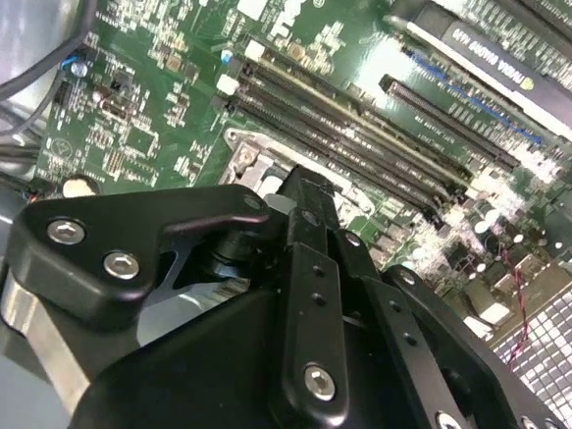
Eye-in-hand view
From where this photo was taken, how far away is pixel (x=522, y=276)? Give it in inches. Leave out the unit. 10
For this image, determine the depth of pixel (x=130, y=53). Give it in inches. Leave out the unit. 8
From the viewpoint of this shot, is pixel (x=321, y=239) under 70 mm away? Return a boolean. false
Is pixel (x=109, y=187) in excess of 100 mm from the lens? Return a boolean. true
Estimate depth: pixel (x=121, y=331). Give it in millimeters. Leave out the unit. 73
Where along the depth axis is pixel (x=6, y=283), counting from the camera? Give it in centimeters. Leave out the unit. 7
